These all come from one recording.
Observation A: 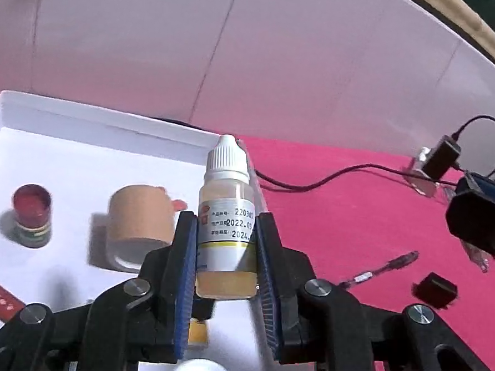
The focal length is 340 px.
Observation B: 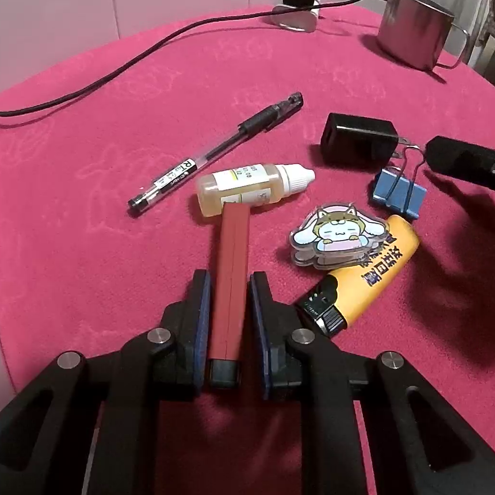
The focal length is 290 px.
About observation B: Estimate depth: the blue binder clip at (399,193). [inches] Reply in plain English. 5.8 inches from the camera.
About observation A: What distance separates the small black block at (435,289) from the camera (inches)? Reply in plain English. About 11.7 inches from the camera.
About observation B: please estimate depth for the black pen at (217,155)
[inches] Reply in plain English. Looks like 6.6 inches.
